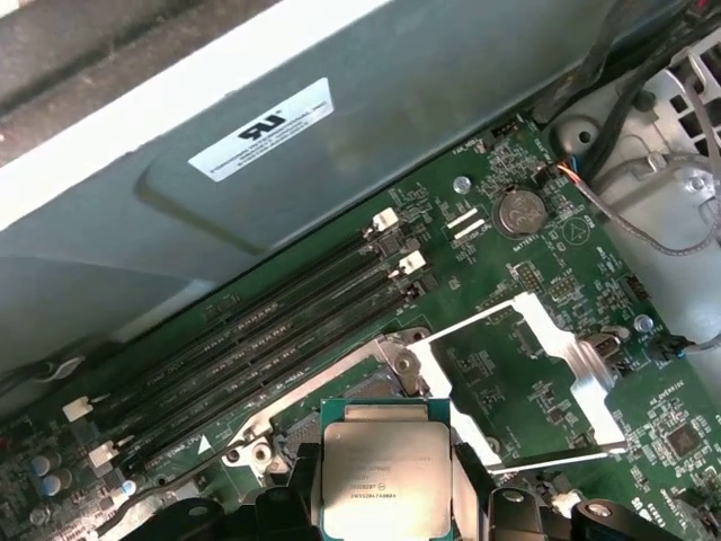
Depth of the cpu cover located at (588,363) from the viewer? 140 mm
Need the farther of the point at (534,472) and the point at (397,49) from the camera. the point at (534,472)
the point at (575,321) vs the point at (6,319), which is further away the point at (575,321)
Estimate how far the cpu cover located at (588,363) lies from the point at (575,321) in the physical scene. 59 mm
How far off is the point at (480,395) from whoever took this picture? 192 mm
What is the depth value of the point at (291,419)? 189 mm
I'd like the distance from the camera to the point at (401,340). 188 mm
